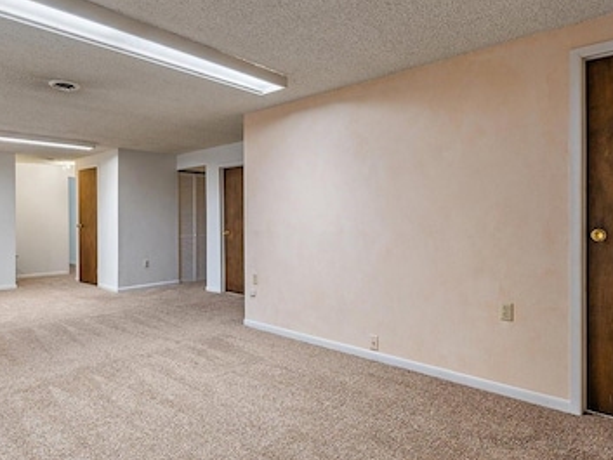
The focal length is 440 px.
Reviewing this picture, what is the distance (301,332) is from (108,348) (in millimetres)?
1786

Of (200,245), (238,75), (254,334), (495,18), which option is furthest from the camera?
(200,245)

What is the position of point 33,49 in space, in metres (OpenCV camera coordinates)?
(-1.78, -1.17, 2.70)

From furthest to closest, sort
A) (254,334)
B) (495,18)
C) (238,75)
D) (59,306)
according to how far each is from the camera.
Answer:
(59,306) → (254,334) → (238,75) → (495,18)

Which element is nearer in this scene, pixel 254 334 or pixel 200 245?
pixel 254 334

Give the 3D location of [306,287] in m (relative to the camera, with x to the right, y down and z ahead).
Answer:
(-0.03, 0.54, 4.25)

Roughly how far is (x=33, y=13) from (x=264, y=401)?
2596mm

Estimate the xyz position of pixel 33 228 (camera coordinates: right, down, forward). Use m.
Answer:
(-5.51, -0.04, 8.37)

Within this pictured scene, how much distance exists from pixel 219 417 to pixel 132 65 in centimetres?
246

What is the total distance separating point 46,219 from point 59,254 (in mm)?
767

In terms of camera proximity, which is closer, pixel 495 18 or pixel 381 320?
pixel 495 18

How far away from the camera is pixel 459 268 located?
10.9 feet

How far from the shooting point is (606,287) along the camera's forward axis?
112 inches

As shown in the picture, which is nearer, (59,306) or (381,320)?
(381,320)

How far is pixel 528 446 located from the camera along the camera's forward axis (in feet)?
7.95

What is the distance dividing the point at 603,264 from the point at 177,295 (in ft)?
17.2

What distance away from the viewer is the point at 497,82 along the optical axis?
312 centimetres

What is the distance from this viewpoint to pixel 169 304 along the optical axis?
587cm

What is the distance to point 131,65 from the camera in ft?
10.1

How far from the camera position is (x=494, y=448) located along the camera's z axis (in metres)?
2.38

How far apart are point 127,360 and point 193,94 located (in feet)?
7.80

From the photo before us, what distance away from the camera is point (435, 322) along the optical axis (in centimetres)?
343

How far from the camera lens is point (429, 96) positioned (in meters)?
3.44
